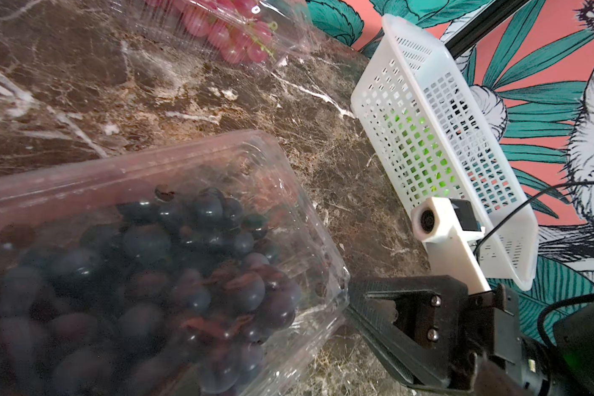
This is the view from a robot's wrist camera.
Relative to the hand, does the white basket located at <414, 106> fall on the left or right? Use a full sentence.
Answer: To reach the white basket located at <414, 106>, the hand has to go right.
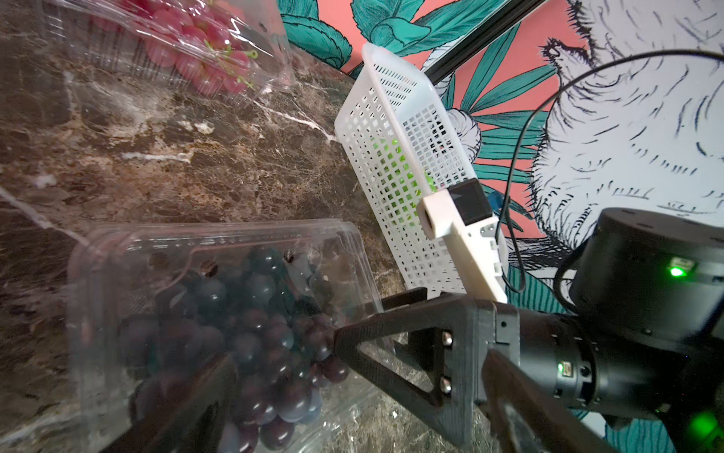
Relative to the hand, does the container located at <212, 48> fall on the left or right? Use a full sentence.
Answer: To reach the container located at <212, 48>, the hand has to go left.
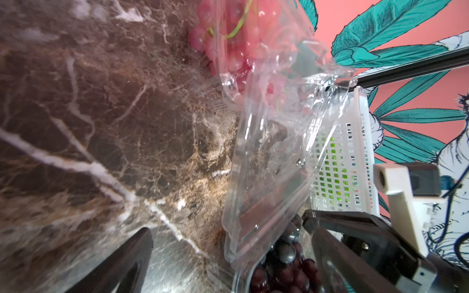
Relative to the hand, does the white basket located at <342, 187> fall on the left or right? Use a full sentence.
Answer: To reach the white basket located at <342, 187>, the hand has to go right.
